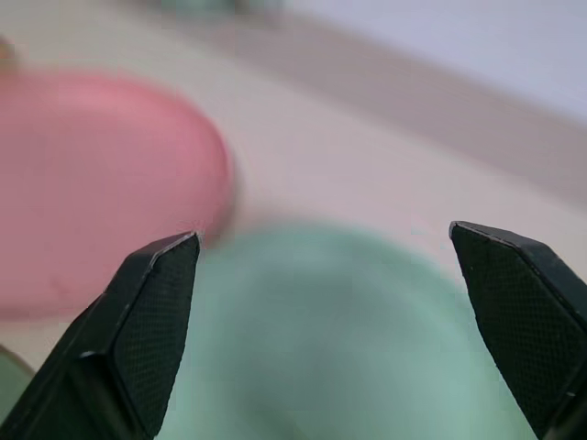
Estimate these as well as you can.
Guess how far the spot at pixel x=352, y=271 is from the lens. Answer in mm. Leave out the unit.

223

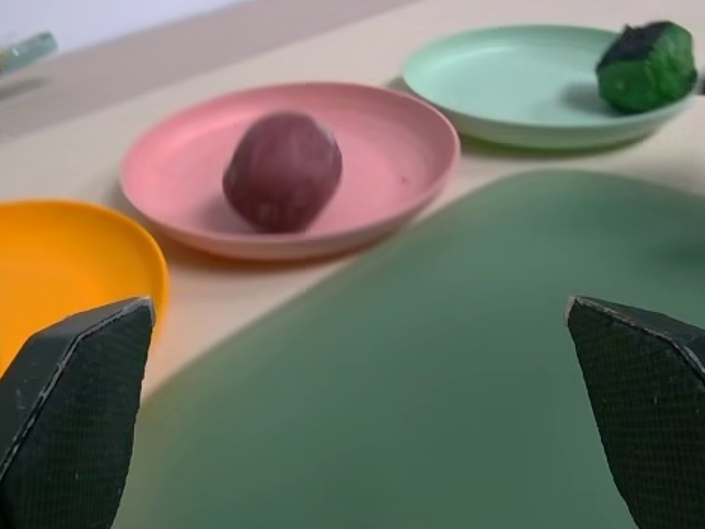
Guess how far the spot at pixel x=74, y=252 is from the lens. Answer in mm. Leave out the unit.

296

